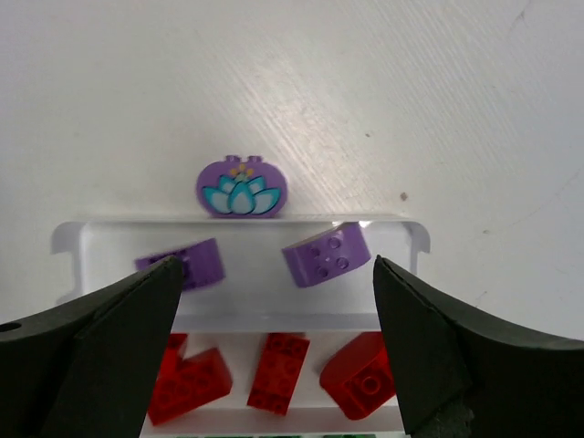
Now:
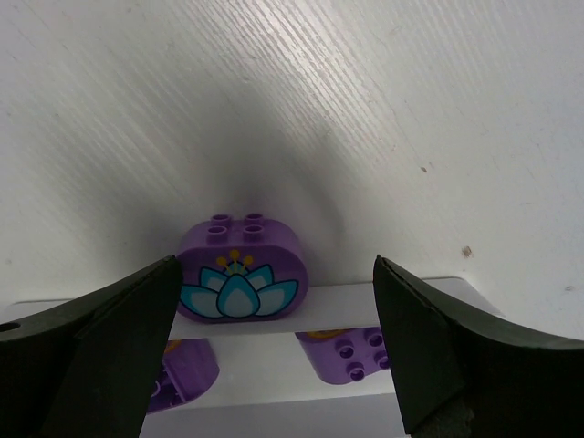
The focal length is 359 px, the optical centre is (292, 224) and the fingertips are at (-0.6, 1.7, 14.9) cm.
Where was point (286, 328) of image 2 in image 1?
[270, 226]
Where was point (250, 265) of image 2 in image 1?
[251, 176]
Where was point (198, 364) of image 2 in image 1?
[210, 262]
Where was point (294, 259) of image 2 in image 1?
[279, 172]
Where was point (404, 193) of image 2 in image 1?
[355, 151]
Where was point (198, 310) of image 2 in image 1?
[215, 207]
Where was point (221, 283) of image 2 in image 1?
[231, 187]
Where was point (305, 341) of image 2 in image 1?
[285, 253]
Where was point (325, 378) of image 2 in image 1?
[299, 283]
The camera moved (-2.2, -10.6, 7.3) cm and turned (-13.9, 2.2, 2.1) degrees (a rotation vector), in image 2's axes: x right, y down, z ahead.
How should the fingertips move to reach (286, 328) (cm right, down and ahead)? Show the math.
Match in image 1: (270, 226)
Lens distortion: small
Without the rotation = (270, 226) rotated by (13.9, -2.2, -2.1) degrees = (254, 138)
Shift in y = 138 − 328 = -190 px
Pixels from centre = 138 − 224 = -86 px
Depth = (focal length × move down − pixels from centre × move ahead) ÷ shift = (359 × (-10.6) − (-86) × 7.3) ÷ (-190) = (-3805.4 − (-627.8)) ÷ (-190) = -3177.6 ÷ (-190) = 16.7 cm
Right of the camera = (x − centre x) × depth ÷ focal length = (286 − 292) × 16.7 ÷ 359 = -0.3 cm
Down from the camera = (y − centre y) × depth ÷ focal length = (328 − 224) × 16.7 ÷ 359 = 4.8 cm
Offset = (right, down, depth) − fingertips = (-0.3, 4.8, 16.7) − (-0.6, 1.7, 14.9) = (0.3, 3.1, 1.8) cm
Between the fingers? no
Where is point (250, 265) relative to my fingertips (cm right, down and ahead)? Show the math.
Match in image 1: (251, 176)
Lens distortion: small
Without the rotation = (251, 176) rotated by (13.9, -2.2, -2.1) degrees = (230, 84)
Shift in y = 84 − 265 = -181 px
Pixels from centre = 84 − 224 = -140 px
Depth = (focal length × move down − pixels from centre × move ahead) ÷ shift = (359 × (-10.6) − (-140) × 7.3) ÷ (-181) = (-3805.4 − (-1022)) ÷ (-181) = -2783.4 ÷ (-181) = 15.4 cm
Right of the camera = (x − centre x) × depth ÷ focal length = (250 − 292) × 15.4 ÷ 359 = -1.8 cm
Down from the camera = (y − centre y) × depth ÷ focal length = (265 − 224) × 15.4 ÷ 359 = 1.8 cm
Offset = (right, down, depth) − fingertips = (-1.8, 1.8, 15.4) − (-0.6, 1.7, 14.9) = (-1.2, 0.1, 0.5) cm
Between the fingers? yes
